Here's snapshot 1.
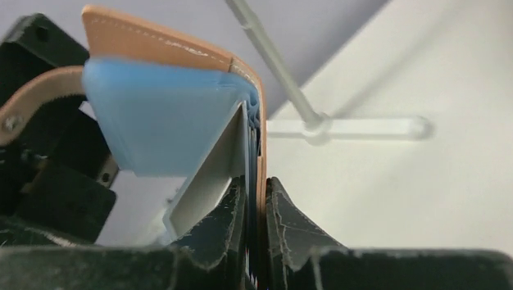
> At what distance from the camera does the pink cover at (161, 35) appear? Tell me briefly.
It's about 0.134 m away.
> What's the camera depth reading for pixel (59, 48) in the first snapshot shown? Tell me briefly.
0.186 m from the camera.
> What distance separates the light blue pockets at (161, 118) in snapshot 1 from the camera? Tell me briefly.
0.146 m, roughly.
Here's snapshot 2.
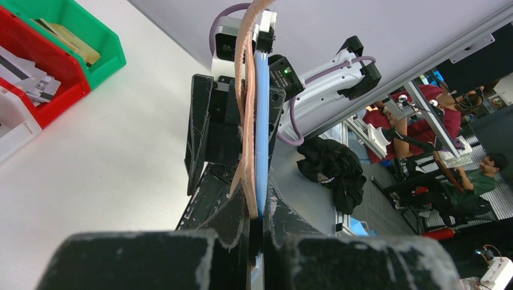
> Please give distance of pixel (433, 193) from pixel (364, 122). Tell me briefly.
Just about 2.457 m.
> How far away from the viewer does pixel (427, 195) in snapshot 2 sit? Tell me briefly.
I'd say 3.439 m.
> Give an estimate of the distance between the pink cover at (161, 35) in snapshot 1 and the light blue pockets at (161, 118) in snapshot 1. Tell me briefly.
Around 0.033 m, point to point.
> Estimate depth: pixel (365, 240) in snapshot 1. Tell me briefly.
Somewhere near 0.496 m.
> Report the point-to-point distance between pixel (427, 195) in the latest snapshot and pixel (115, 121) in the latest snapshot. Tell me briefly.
Around 3.907 m.
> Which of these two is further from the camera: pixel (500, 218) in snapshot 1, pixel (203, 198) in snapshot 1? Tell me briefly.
Pixel (500, 218) in snapshot 1 is the more distant one.
